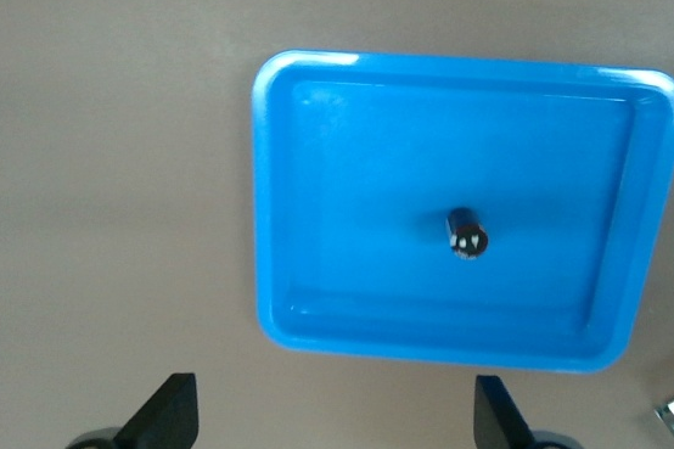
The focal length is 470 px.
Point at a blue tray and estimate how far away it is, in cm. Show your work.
Pixel: (374, 144)
Opposite edges: (254, 195), (658, 224)
Apparent size = sqrt((658 - 254)**2 + (224 - 195)**2) = 405 px
Actual size ~ 33.5 cm
Distance = focal length * actual size / apparent size = 470 * 33.5 / 405 = 38.9 cm
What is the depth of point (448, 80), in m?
0.370
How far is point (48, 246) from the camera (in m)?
0.451
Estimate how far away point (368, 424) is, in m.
0.498
